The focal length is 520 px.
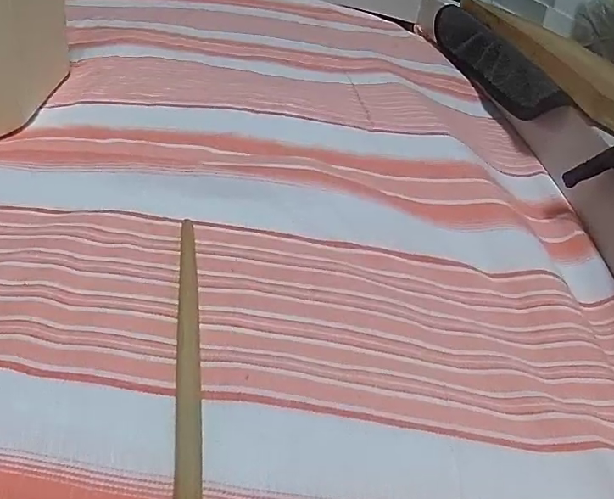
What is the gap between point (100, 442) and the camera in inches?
4.68

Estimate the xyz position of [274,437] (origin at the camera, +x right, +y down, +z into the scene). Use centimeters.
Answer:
(-0.8, 4.9, 13.2)

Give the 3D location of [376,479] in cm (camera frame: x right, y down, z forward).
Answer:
(2.1, 5.9, 12.9)

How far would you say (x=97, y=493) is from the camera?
0.353 ft

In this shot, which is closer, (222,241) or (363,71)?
(222,241)

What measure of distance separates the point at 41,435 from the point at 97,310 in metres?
0.048

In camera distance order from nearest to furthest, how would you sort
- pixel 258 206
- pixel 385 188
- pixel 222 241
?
1. pixel 222 241
2. pixel 258 206
3. pixel 385 188

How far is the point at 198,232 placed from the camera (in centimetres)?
19.4

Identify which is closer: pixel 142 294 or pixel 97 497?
pixel 97 497

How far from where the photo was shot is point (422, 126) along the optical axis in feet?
1.019

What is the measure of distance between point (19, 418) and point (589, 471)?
6.94 inches

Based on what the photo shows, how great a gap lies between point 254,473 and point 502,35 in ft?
1.304

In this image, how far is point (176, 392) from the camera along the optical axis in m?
0.136

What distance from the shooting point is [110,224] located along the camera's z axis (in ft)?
0.618

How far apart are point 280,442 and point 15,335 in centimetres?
8.6

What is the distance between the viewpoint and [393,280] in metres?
0.194

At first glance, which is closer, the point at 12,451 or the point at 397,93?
the point at 12,451

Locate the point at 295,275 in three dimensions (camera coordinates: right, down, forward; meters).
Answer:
(-0.004, 0.009, 0.185)

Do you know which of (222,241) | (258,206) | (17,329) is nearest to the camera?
(17,329)

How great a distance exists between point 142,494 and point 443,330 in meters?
0.115

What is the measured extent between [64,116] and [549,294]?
0.251m

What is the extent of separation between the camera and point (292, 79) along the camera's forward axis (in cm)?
34.6

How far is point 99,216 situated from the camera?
0.627 ft
